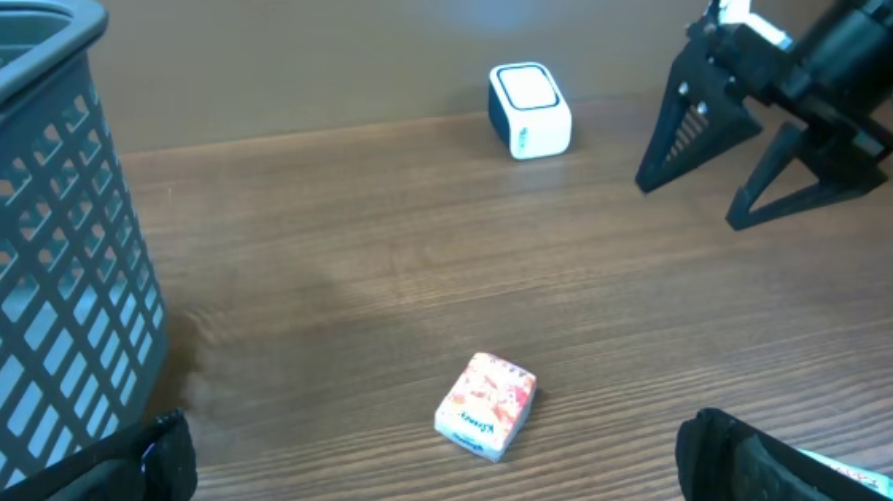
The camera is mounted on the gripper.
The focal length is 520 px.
Compared with the jaws, the basket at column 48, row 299 is off to the left.
Only counting the approach direction, the basket is forward of the fingertip plane by 17 cm.
The TCP must translate sideways to align with the pink-and-white box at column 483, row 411, by 3 cm to the right.
The remaining forward travel before the fingers are even with the pink-and-white box is 23 cm.
